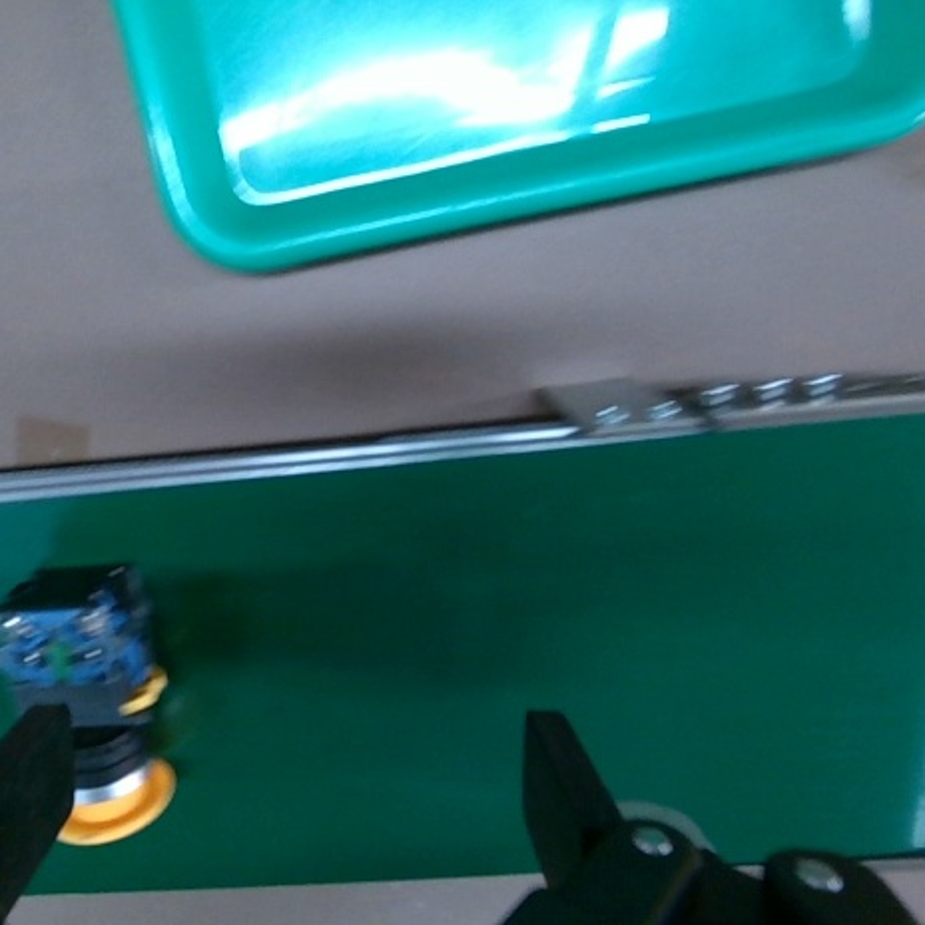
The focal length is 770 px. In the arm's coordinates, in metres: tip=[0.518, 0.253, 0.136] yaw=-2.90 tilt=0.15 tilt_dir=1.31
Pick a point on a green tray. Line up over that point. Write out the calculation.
Green tray: pixel (335, 112)
Where the gripper would land: (333, 591)
Error right in the image ≈ -0.002 m
Error up in the image ≈ 0.146 m
Image right, in the arm's axes = (cos(yaw), sin(yaw)) = (cos(-2.90), sin(-2.90)) = (-0.971, -0.239)
Image up, in the arm's axes = (-sin(yaw), cos(yaw)) = (0.239, -0.971)
Move = error right · image right + error up · image up = -0.002 · (-0.971, -0.239) + 0.146 · (0.239, -0.971) = (0.037, -0.141) m
Goal = tip + move = (0.518, 0.253) + (0.037, -0.141) = (0.555, 0.112) m
Length of the move = √(0.037² + (-0.141)²) = 0.146 m
Lined up already (within 0.02 m)? 0.146 ≥ 0.02, so no
